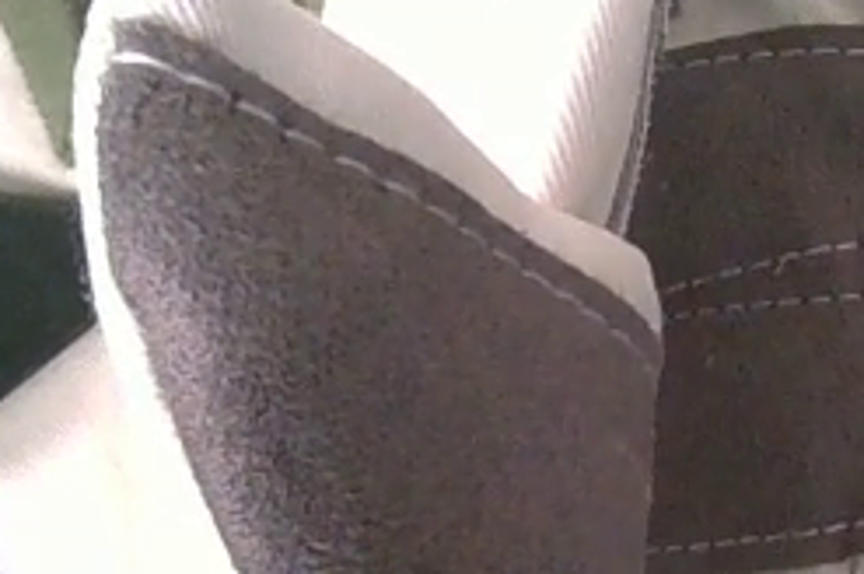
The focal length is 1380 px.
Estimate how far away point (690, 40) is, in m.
0.187
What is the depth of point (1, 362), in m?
0.176
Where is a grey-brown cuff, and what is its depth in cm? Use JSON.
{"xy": [390, 404], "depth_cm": 9.0}
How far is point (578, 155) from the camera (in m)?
0.127
